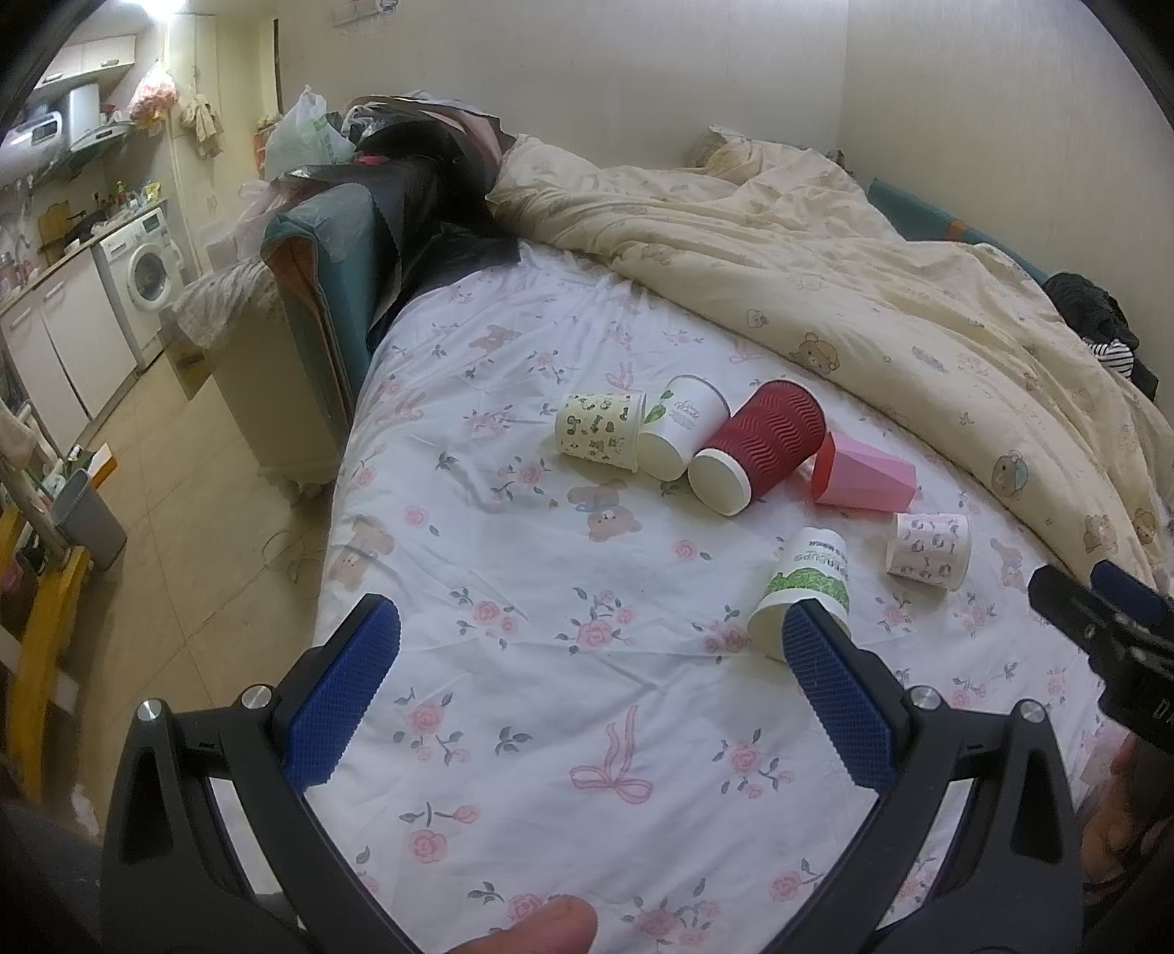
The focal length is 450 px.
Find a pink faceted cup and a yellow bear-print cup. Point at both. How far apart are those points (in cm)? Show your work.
Pink faceted cup: at (866, 477), depth ≈ 35.2 cm
Yellow bear-print cup: at (598, 428), depth ≈ 37.0 cm
Gap across the image ≈ 24.5 cm
Depth gap = 37.0 - 35.2 = 1.8 cm
Distance = √(gap across the image² + depth gap²) = √(24.5² + 1.8²) = 24.6 cm
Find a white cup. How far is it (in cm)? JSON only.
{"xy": [686, 426], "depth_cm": 37.0}
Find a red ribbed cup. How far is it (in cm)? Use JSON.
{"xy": [759, 448], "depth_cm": 35.1}
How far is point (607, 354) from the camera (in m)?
0.52
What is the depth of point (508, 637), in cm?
28.5
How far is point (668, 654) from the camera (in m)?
0.28
